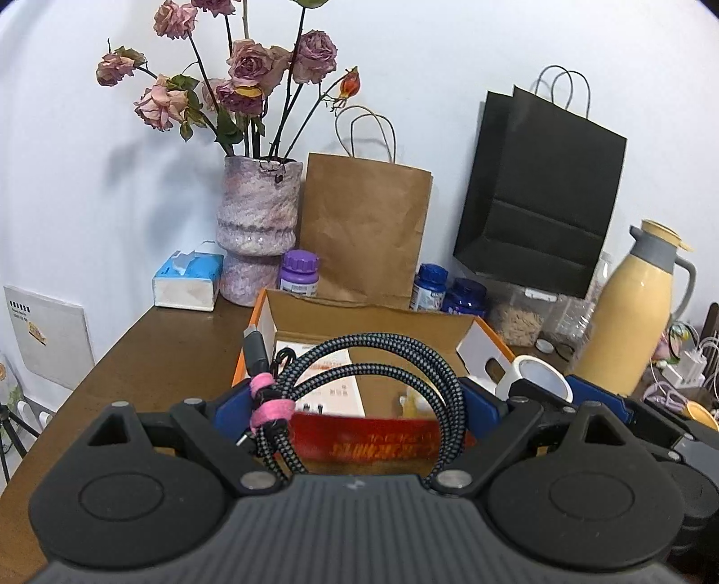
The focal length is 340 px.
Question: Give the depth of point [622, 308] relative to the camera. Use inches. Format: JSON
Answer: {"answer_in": 15.6}

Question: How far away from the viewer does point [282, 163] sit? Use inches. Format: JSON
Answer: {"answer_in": 17.5}

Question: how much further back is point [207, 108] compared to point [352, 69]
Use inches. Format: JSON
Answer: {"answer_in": 4.0}

